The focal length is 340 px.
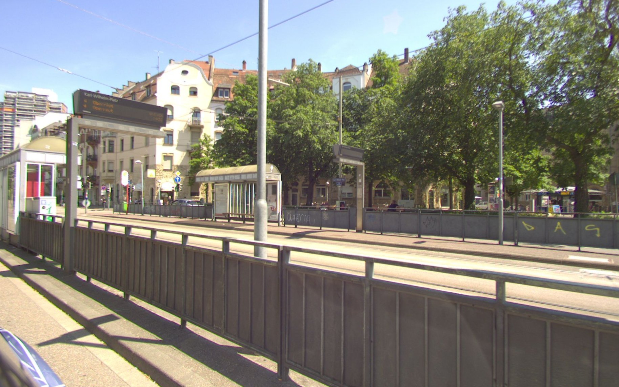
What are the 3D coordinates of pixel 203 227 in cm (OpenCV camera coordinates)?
(-527, 163, 1670)

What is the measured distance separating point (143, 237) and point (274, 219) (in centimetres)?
579

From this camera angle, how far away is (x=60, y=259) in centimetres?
617

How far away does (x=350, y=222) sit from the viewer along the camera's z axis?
1360cm

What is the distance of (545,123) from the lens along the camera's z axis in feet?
50.9

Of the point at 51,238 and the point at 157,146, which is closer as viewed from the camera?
the point at 51,238

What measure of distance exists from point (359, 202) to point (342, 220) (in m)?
32.1

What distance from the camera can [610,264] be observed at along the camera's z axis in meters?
7.30

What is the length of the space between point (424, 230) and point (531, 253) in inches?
140

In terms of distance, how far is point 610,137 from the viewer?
49.7 feet

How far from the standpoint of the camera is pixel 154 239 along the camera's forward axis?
39.3 feet

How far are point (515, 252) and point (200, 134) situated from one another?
44.9 meters

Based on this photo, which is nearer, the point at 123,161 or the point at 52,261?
the point at 52,261

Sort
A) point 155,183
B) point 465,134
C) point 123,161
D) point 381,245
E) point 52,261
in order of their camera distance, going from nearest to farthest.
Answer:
1. point 52,261
2. point 381,245
3. point 465,134
4. point 155,183
5. point 123,161

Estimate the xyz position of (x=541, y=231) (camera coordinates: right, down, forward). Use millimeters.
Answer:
(6436, 1033, 9628)

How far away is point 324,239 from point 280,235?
210 cm

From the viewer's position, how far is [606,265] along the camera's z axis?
7.37m

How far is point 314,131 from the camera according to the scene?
87.0 feet

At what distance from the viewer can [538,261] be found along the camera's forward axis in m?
8.00

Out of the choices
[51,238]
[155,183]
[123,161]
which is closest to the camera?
[51,238]

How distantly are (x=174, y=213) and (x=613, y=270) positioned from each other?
845 inches

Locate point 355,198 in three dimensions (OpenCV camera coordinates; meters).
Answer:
(6.15, 0.67, 45.69)
